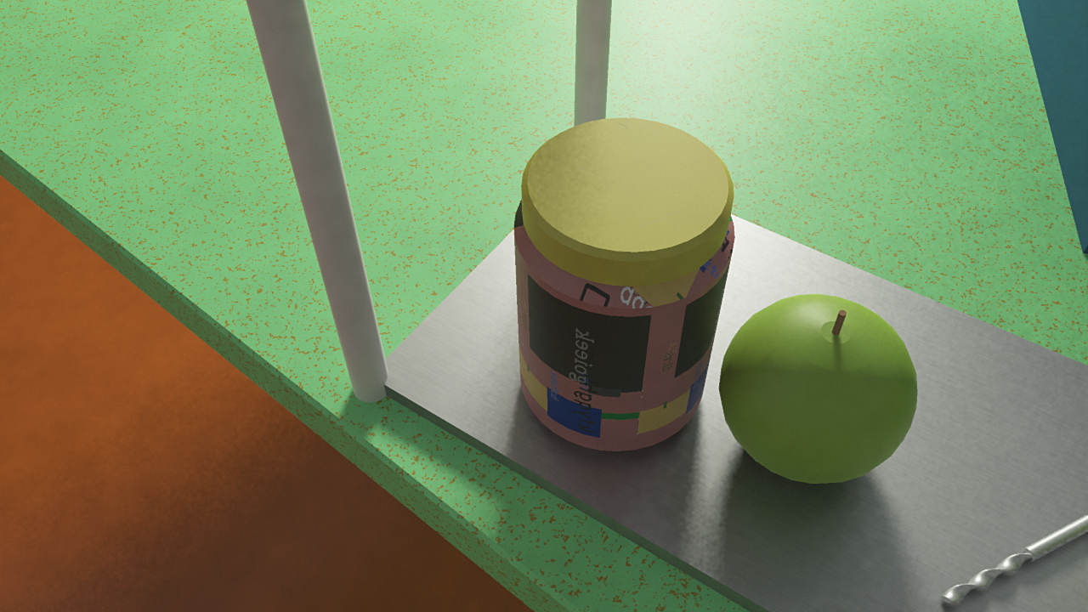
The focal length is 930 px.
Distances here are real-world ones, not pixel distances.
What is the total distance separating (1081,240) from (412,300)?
314 millimetres

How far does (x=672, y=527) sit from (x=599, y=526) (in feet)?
0.090

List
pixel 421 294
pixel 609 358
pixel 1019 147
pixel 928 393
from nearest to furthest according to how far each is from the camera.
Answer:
pixel 609 358, pixel 928 393, pixel 421 294, pixel 1019 147

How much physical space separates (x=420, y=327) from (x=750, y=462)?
0.484ft

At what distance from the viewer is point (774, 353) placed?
1.030 ft

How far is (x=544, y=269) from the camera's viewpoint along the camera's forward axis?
0.970 feet

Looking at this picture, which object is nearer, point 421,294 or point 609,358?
point 609,358

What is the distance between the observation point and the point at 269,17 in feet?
0.813

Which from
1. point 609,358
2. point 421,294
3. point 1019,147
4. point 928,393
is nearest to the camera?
point 609,358

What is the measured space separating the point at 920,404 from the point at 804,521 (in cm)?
7.5

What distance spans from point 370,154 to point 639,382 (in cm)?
23.3

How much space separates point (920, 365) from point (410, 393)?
0.209m

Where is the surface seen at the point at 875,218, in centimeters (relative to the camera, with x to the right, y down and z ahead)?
(16.1, -4.3, 45.1)

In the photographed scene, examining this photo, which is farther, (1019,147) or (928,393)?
(1019,147)

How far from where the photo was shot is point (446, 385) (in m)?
0.378

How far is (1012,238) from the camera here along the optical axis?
442 millimetres

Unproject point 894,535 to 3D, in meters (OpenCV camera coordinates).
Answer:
(0.125, 0.082, 0.333)

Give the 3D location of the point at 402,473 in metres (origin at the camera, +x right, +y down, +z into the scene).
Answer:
(-0.055, 0.065, 0.361)

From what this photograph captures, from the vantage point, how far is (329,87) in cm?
52.4

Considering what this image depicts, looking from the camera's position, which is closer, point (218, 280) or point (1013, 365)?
point (1013, 365)

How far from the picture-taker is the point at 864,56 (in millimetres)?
540

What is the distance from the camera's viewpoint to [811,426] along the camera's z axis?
30.6 centimetres

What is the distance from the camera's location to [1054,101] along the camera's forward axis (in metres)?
0.495
